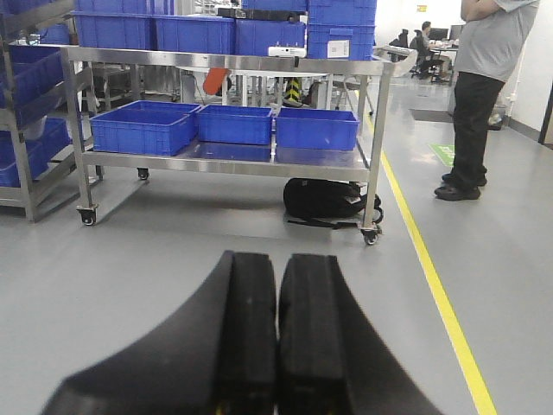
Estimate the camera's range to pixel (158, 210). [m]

Looks like 2.367 m.

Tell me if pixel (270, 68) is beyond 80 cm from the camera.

Yes

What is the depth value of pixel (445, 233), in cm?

Approximately 224.0 cm.

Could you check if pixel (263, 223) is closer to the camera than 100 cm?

No

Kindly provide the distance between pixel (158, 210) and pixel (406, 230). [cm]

About 134.6 cm apart.

